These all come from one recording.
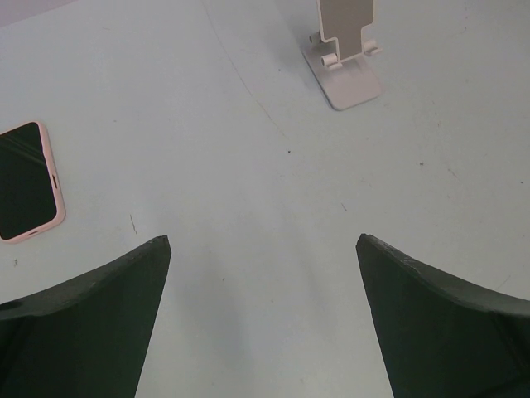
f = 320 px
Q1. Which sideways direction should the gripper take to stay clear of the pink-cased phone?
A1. right

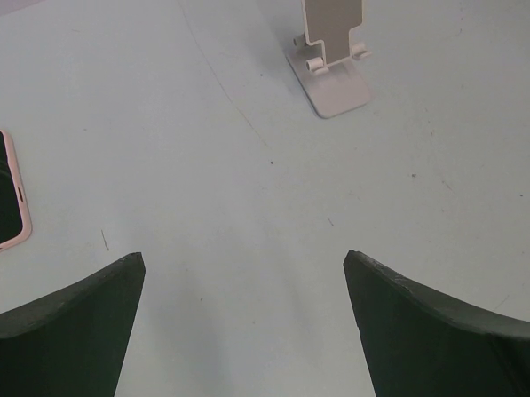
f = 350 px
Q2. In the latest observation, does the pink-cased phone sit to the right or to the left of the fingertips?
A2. left

